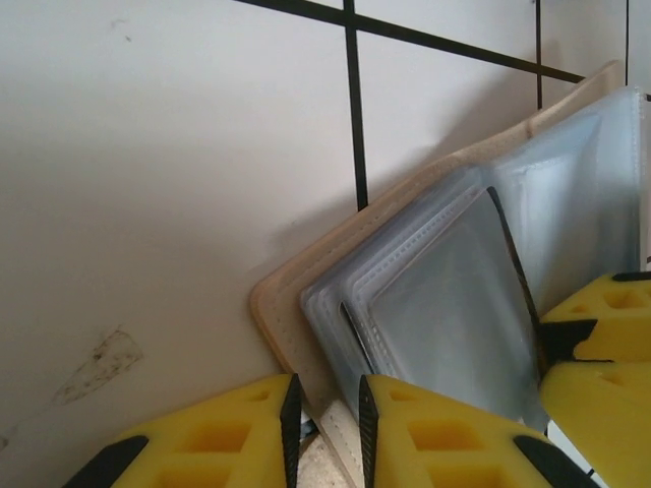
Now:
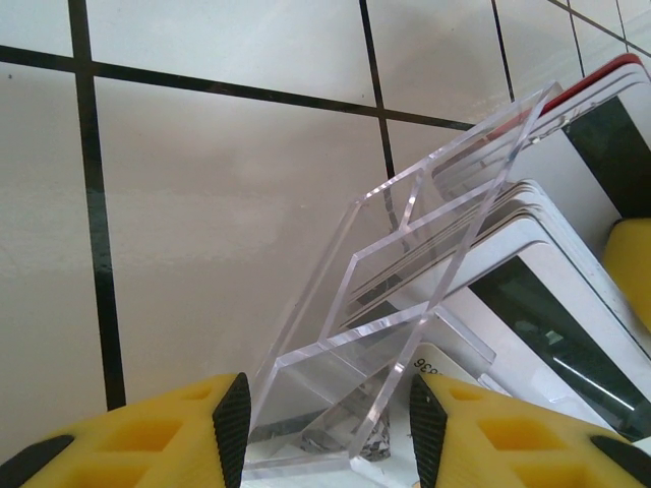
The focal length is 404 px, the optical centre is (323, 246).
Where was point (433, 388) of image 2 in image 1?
on the gripper
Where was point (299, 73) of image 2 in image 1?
out of view
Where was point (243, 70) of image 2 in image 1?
out of view
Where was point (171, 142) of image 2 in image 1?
out of view
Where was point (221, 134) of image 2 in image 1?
out of view
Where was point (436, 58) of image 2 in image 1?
out of view
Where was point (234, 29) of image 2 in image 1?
out of view
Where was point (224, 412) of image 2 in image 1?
on the gripper
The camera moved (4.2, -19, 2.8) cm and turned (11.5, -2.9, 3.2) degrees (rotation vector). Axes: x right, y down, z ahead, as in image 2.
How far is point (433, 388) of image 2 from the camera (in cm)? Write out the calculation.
In image 1: it moves with the camera, so can't triangulate
Depth ≈ 7.9 cm
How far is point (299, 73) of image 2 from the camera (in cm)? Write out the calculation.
In image 1: out of view, so can't triangulate
Depth ≈ 13.6 cm
